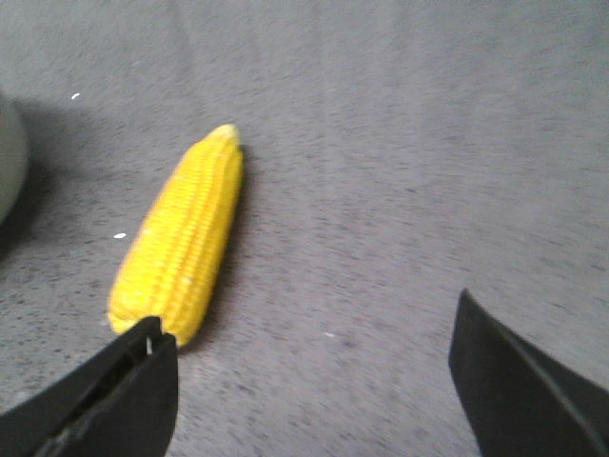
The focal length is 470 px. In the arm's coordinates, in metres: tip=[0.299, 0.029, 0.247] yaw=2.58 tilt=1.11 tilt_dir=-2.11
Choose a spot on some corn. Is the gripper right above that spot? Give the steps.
Corn: pixel (181, 252)
Going straight down, the gripper lands: below the picture
Error right in the picture: about -0.076 m
Error up in the picture: about 0.109 m
Picture right, in the arm's axes = (cos(yaw), sin(yaw)) = (cos(2.58), sin(2.58)) = (-0.846, 0.533)
Picture up, in the arm's axes = (-sin(yaw), cos(yaw)) = (-0.533, -0.846)
Move = error right * picture right + error up * picture up = -0.076 * (-0.846, 0.533) + 0.109 * (-0.533, -0.846) = (0.006, -0.133) m
Target = tip + move = (0.299, 0.029) + (0.006, -0.133) = (0.305, -0.104) m
Distance to move = sqrt(0.006^2 + (-0.133)^2) = 0.133 m
Lined up (within 0.02 m)? 0.133 >= 0.02, so no
